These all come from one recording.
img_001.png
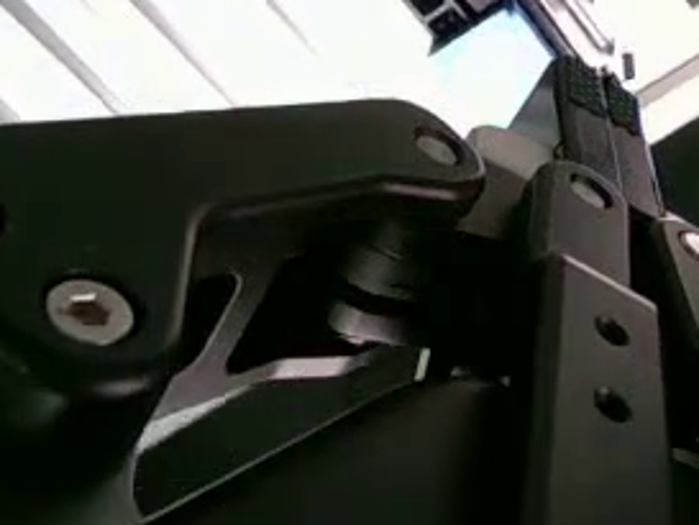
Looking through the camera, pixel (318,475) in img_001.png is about 0.077 m away.
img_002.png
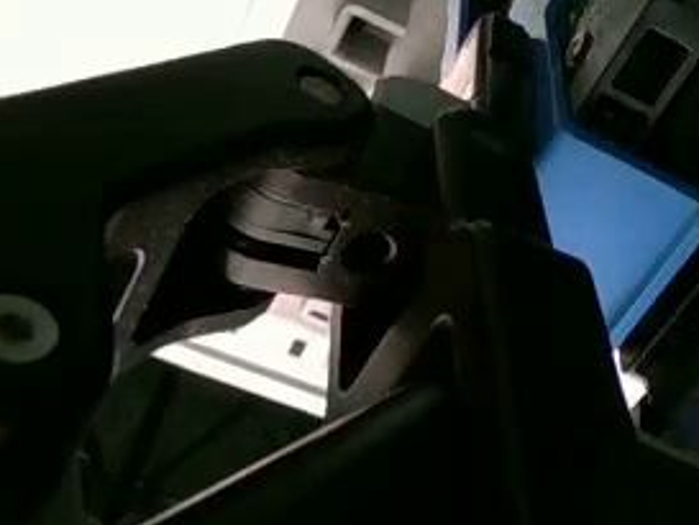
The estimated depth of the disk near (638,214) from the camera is 0.129 m.
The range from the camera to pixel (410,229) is 0.113 m.
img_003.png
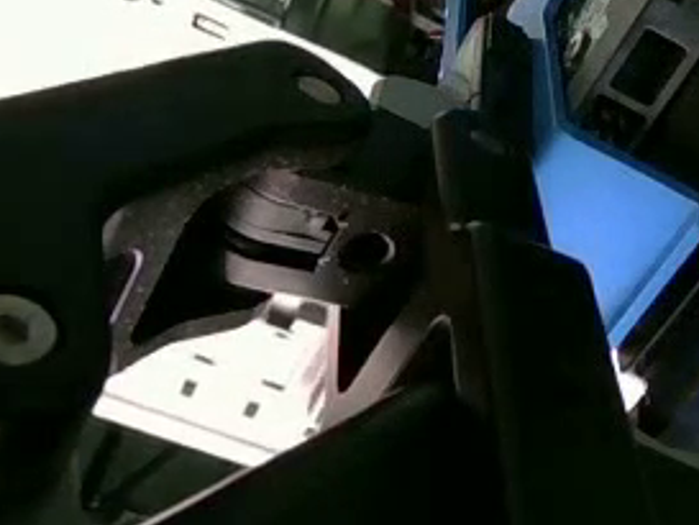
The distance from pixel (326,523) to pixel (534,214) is 0.047 m.
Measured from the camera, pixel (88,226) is 0.083 m away.
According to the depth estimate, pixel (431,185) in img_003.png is 0.112 m from the camera.
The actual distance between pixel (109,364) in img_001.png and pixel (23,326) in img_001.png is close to 0.006 m.
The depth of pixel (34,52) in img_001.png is 0.394 m.
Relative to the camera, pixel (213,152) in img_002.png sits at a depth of 0.097 m.
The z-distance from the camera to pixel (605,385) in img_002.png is 0.085 m.
